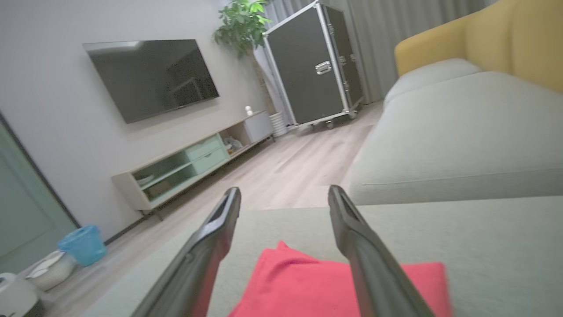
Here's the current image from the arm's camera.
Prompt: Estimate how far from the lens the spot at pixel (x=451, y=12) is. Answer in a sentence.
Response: The spot at pixel (x=451, y=12) appears at a camera distance of 94.5 inches.

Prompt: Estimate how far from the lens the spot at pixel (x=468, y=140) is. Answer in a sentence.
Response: The spot at pixel (x=468, y=140) appears at a camera distance of 18.6 inches.

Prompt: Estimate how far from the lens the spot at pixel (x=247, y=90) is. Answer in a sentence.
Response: The spot at pixel (x=247, y=90) appears at a camera distance of 130.4 inches.

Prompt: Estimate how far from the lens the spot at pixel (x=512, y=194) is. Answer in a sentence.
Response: The spot at pixel (x=512, y=194) appears at a camera distance of 14.5 inches.

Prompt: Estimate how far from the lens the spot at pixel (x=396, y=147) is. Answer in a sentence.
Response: The spot at pixel (x=396, y=147) appears at a camera distance of 22.9 inches.

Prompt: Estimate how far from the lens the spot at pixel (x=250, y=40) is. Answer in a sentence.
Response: The spot at pixel (x=250, y=40) appears at a camera distance of 121.9 inches.

